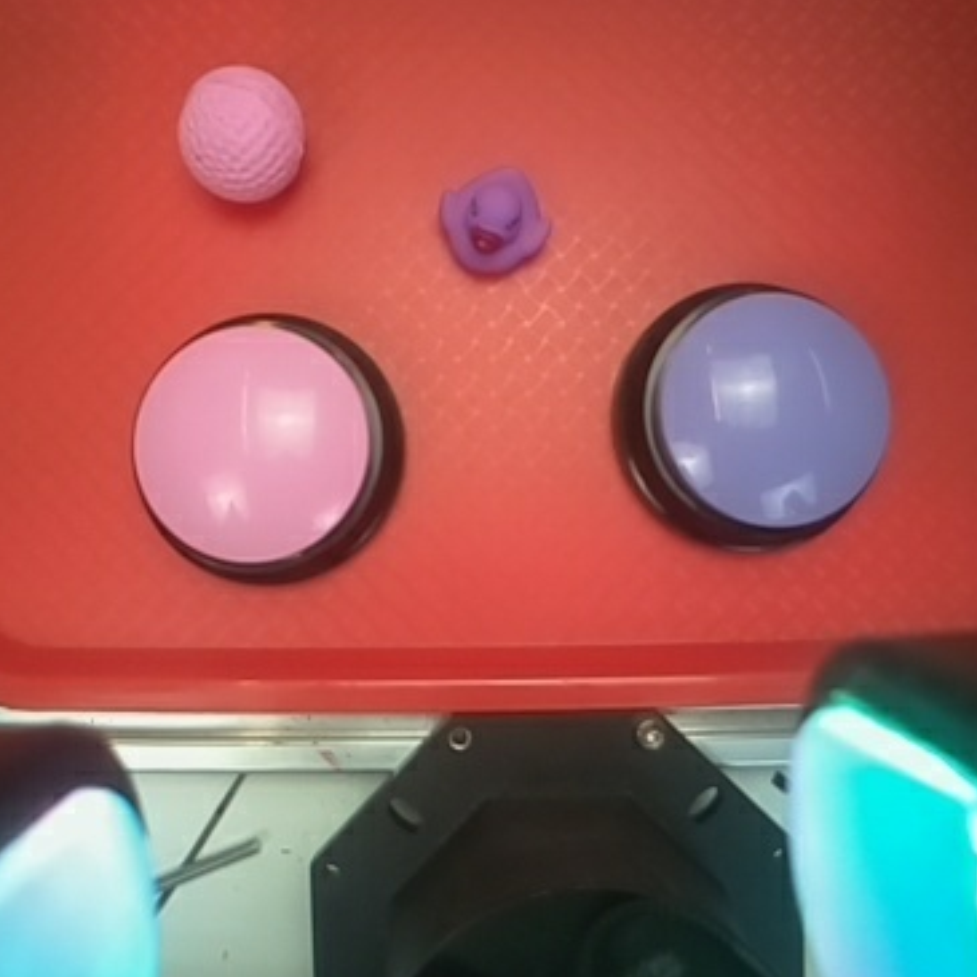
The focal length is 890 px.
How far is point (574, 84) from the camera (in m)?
0.300
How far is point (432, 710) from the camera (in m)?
0.269
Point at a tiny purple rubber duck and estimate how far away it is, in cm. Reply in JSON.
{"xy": [496, 220], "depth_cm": 26.9}
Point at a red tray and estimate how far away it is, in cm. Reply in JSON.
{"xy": [740, 20], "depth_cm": 30.4}
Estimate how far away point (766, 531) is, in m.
0.264
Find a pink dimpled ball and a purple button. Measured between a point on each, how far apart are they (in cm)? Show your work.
Pink dimpled ball: pixel (244, 135), depth ≈ 26.7 cm
Purple button: pixel (766, 408), depth ≈ 25.8 cm
Difference across the image ≈ 17.7 cm
Depth difference = 26.7 - 25.8 = 0.9 cm
Distance = √(difference across the image² + depth difference²) = √(17.7² + 0.9²) = 17.7 cm
